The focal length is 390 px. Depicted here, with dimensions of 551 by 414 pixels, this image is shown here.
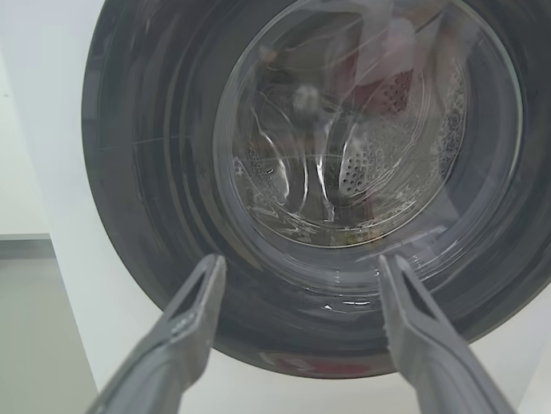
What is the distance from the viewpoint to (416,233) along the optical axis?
0.442 metres

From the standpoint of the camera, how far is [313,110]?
0.389m

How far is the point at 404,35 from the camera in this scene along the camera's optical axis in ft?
1.148

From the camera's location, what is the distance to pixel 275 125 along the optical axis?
38.7 cm

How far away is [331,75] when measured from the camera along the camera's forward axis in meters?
0.374

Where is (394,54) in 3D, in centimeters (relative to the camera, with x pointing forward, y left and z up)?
(36.5, -10.8, 13.8)

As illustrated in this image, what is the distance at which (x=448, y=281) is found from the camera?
426 mm

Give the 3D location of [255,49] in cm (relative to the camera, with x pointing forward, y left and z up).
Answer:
(33.0, 1.5, 12.5)

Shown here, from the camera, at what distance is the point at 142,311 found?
15.90 inches

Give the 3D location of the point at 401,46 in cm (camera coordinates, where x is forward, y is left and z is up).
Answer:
(36.0, -11.3, 14.2)

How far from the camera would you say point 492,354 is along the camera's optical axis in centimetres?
49.5

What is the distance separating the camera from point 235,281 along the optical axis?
0.388 metres
